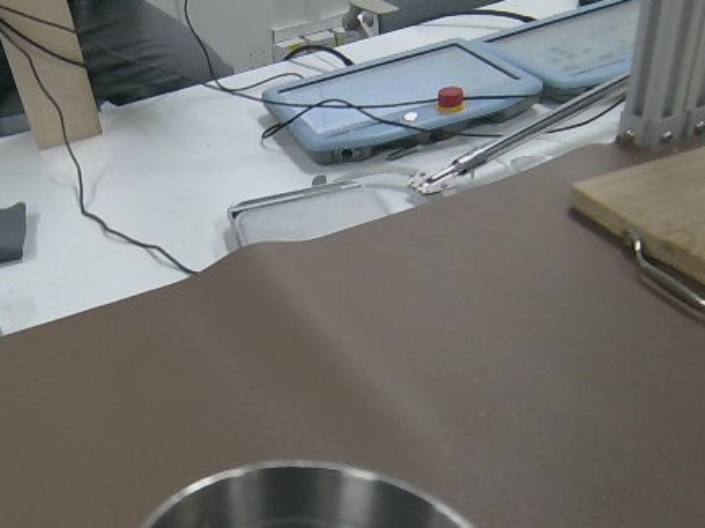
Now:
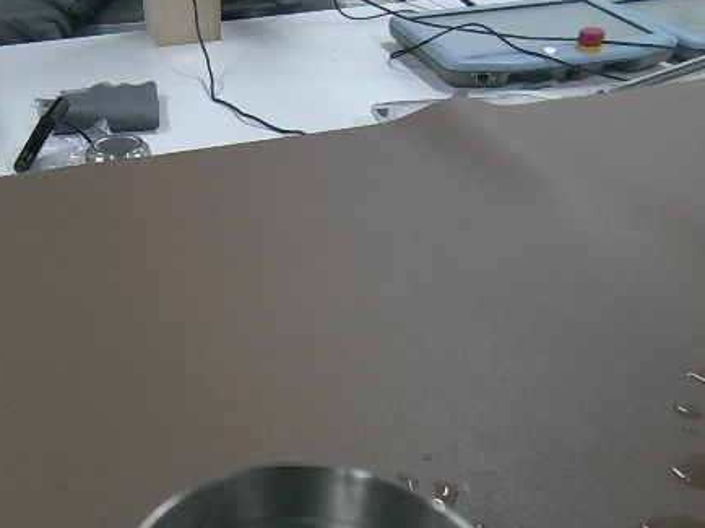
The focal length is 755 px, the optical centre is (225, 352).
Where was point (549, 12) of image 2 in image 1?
[420, 64]
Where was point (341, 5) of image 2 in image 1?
[222, 76]
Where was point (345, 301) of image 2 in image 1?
out of view
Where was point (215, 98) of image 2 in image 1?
[84, 211]
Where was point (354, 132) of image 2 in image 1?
[153, 296]
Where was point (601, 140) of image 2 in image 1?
[391, 277]
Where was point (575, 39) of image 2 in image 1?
[436, 100]
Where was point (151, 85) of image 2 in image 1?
[21, 207]
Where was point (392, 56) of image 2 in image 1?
[265, 133]
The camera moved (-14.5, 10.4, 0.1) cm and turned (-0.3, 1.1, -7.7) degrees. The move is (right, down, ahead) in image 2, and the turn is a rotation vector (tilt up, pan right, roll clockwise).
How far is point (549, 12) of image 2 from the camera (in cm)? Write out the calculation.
Same point in image 1: (420, 64)
Lens distortion: small
Corrected for the turn = (420, 64) rotated by (0.3, -1.1, 7.7) degrees = (442, 89)
Parallax in x = 442 - 549 = -107 px
Pixels from centre = 442 - 225 = 217 px
Depth = (focal length * move right - pixels from centre * move ahead) / parallax = (755 * (-14.5) - 217 * 0.1) / (-107) = (-10947.5 - 21.7) / (-107) = -10969.2 / (-107) = 102.5 cm
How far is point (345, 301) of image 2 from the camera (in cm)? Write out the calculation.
Same point in image 1: out of view, so can't triangulate
Depth by eye: about 36.6 cm
